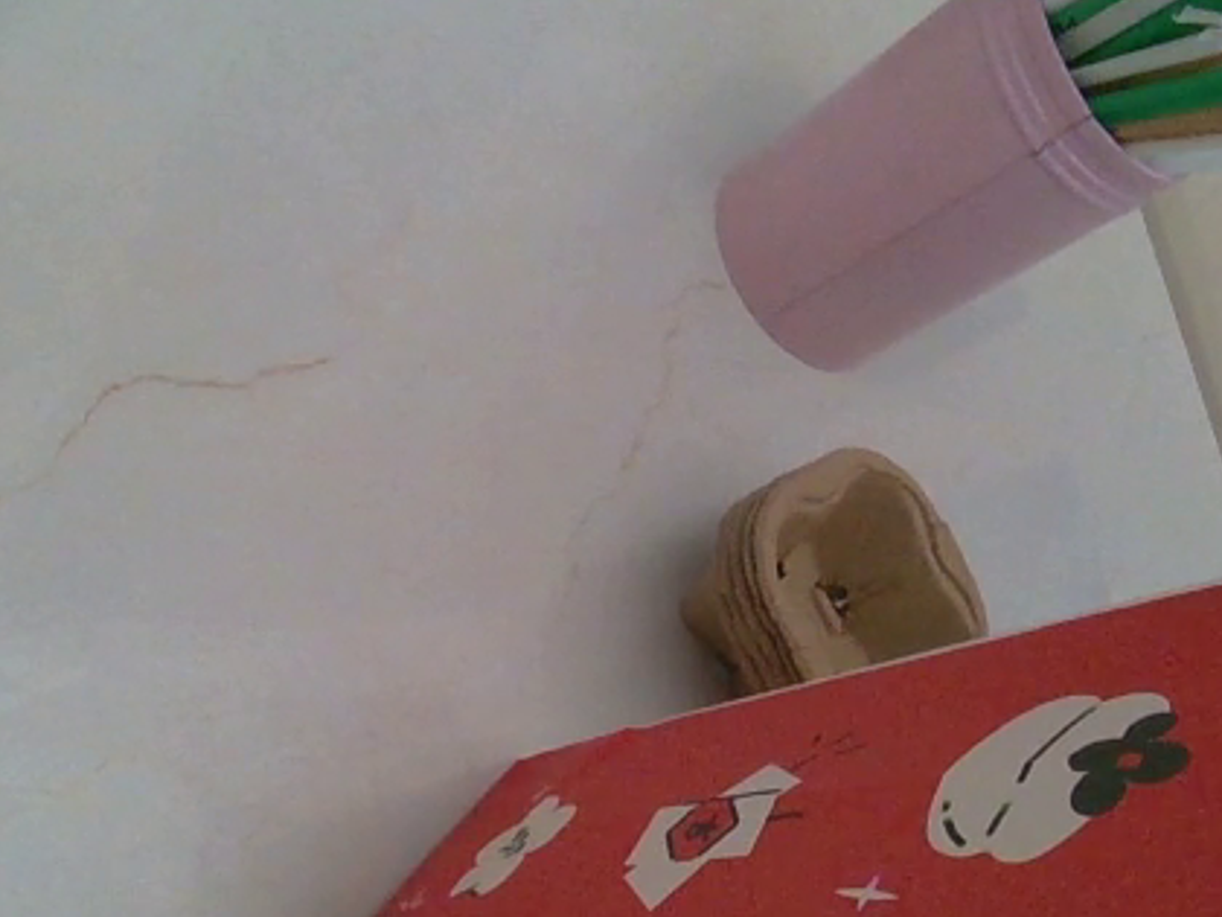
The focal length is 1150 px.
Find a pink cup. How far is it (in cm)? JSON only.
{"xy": [955, 164], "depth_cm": 40.7}
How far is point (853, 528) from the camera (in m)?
0.420
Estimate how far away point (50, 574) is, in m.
0.292
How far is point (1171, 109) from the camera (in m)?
0.356
